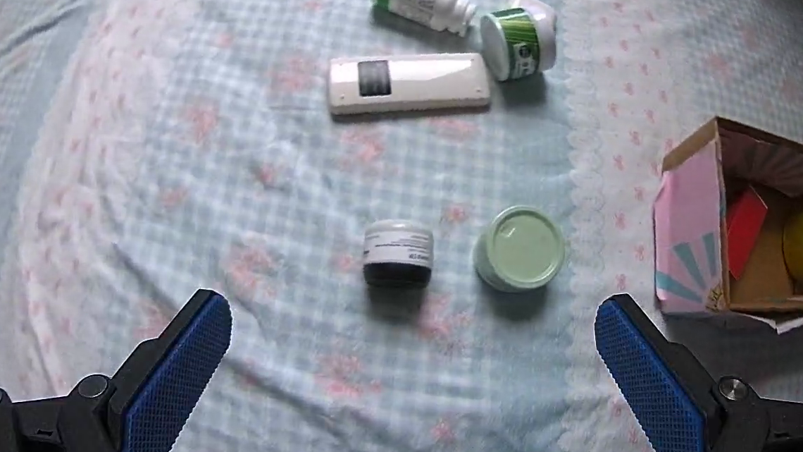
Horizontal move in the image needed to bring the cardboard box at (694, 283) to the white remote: left.
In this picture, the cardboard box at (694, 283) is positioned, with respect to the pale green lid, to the right.
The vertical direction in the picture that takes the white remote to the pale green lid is down.
